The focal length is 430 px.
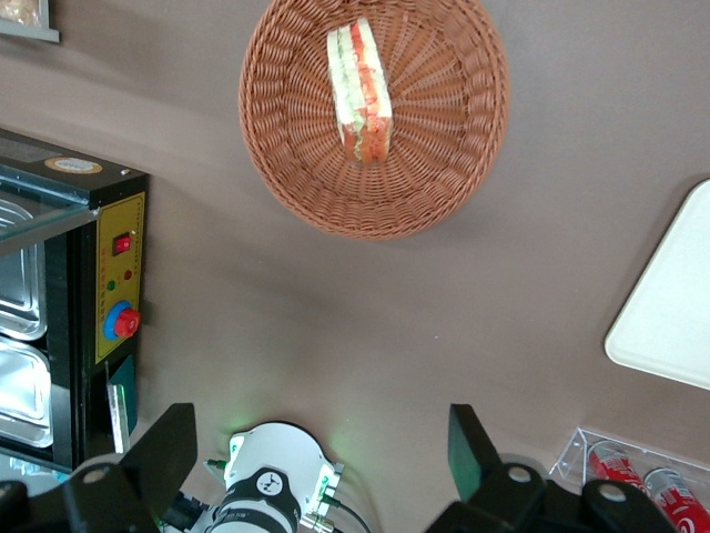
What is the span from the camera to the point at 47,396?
632mm

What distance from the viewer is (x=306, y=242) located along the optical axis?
59.6 centimetres

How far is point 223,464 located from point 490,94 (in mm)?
713

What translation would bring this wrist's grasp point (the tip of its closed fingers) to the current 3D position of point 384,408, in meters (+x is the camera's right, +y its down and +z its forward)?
(0.054, 0.164, 0.522)

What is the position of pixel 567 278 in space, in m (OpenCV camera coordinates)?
(0.275, 0.007, 0.562)

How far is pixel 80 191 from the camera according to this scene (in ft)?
1.567

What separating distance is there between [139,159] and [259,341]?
31.1 cm

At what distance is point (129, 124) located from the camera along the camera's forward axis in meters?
0.568

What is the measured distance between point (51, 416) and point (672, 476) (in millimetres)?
928

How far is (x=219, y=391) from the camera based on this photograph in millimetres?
721

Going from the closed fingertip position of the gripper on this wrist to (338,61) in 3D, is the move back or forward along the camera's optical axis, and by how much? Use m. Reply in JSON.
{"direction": "forward", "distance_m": 0.274}

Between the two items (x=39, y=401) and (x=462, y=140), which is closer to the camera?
(x=462, y=140)

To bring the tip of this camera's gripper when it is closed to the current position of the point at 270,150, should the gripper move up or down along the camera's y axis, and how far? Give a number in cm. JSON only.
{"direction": "up", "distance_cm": 19.8}

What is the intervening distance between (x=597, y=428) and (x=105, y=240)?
0.733 metres

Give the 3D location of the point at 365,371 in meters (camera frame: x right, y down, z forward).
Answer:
(0.012, 0.152, 0.664)

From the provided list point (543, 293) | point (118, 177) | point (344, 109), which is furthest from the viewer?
point (543, 293)

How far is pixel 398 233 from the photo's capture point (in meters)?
0.513

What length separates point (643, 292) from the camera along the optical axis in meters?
0.552

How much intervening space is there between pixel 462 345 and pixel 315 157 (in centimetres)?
33.4

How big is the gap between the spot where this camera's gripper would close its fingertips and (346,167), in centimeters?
41.3

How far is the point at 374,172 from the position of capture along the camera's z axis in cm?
53.2

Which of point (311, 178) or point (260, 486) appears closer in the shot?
point (311, 178)

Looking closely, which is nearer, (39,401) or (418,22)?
(418,22)

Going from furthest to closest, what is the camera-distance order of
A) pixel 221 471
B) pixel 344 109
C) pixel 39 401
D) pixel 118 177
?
pixel 221 471 > pixel 39 401 > pixel 118 177 > pixel 344 109

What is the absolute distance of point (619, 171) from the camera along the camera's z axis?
50.3cm

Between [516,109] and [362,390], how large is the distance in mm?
452

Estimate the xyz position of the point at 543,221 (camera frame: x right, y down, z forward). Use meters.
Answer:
(0.232, -0.064, 0.539)
